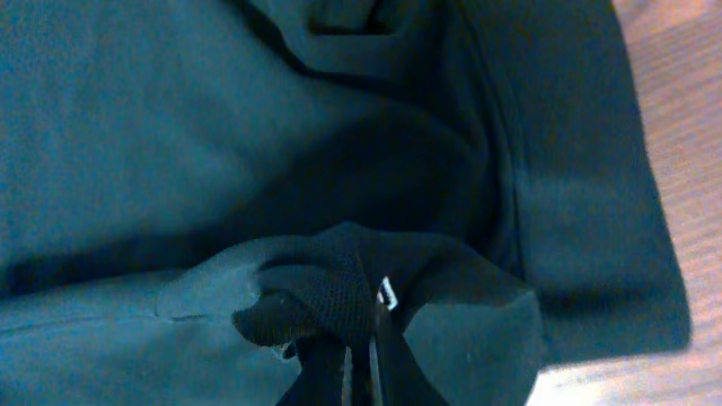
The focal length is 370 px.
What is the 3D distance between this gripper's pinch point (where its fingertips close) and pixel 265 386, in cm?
13.5

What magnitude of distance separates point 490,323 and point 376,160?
9.5 cm

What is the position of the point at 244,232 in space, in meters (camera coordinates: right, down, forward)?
(-0.063, 0.017, 0.203)

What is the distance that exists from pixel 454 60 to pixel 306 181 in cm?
9.6

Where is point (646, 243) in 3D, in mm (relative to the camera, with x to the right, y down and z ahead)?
(134, 19, 167)

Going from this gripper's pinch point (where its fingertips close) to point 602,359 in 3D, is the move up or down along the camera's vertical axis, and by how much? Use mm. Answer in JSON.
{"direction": "down", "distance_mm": 41}

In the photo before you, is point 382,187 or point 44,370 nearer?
point 382,187

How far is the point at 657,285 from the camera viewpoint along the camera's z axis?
166mm

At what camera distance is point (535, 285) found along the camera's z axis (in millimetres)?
173

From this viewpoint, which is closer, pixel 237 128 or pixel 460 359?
pixel 460 359

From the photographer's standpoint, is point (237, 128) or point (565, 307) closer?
point (565, 307)

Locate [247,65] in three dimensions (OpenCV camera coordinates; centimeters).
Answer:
(-5.8, -7.1, 19.2)

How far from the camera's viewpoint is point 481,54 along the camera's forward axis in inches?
6.82

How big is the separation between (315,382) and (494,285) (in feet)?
0.41

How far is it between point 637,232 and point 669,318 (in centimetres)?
4.1

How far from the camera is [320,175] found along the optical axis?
0.19 m

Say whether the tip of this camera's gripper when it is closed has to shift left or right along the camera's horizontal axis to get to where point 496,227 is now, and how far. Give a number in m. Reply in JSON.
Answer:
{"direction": "right", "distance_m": 0.067}

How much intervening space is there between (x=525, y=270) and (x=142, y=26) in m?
0.24

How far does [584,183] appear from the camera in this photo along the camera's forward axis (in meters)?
0.17

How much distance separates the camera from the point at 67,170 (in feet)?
0.72

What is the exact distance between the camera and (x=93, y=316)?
210mm

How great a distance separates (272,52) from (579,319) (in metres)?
0.20

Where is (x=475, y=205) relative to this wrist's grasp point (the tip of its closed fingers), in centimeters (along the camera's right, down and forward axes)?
(5.8, -3.3, 8.4)

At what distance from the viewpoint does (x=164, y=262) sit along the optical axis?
0.697ft

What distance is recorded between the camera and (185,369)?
21.0 cm
